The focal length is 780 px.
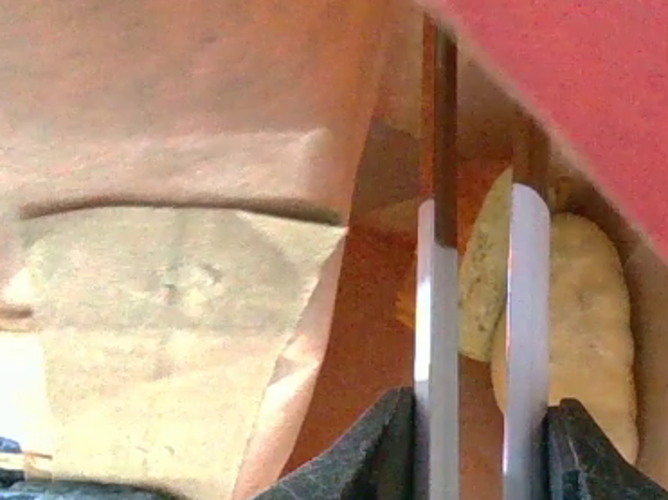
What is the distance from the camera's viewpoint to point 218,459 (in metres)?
0.19

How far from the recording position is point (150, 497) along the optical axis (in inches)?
7.75

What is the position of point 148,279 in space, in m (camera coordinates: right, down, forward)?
(-0.030, 0.005, 0.142)

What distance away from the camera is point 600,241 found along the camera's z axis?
0.33 meters

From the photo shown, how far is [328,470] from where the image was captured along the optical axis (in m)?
0.11

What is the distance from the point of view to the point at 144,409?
172 millimetres

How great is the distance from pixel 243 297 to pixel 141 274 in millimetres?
17

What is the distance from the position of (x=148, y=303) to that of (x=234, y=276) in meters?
0.02

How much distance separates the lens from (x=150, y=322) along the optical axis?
0.489ft

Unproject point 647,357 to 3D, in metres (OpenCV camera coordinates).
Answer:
(0.138, 0.047, 0.326)

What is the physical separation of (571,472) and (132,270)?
0.08 m

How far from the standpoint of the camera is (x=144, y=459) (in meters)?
0.19

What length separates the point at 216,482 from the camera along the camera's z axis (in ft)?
0.63

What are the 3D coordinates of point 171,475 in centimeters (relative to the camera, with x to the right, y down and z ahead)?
(-3.7, 5.3, 19.2)

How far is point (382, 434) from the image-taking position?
0.12 m
